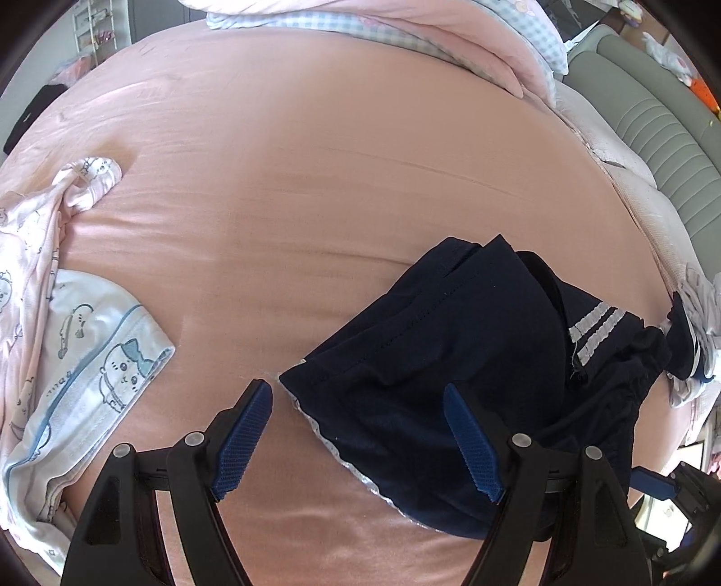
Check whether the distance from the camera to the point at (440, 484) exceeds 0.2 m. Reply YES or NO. NO.
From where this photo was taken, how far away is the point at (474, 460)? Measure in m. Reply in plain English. Along the camera's viewing axis, the point at (474, 460) is 0.08 m out.
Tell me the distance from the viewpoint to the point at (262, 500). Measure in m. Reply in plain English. The distance from the camera to the point at (262, 500) is 0.10 m.
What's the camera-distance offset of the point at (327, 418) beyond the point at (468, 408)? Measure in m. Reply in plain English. The point at (327, 418) sits deeper in the scene than the point at (468, 408), by 0.02 m.
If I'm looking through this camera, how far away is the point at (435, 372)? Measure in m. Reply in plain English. The point at (435, 372) has a depth from the camera of 0.13 m.
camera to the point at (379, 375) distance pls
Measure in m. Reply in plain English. The distance between the lens and the point at (379, 375) is 0.12 m.
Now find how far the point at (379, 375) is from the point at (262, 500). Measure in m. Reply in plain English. The vector from the point at (262, 500) to the point at (379, 375) has a length of 0.08 m.
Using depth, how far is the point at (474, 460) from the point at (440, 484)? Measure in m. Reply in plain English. Between the point at (474, 460) and the point at (440, 484), the distance is 0.04 m.
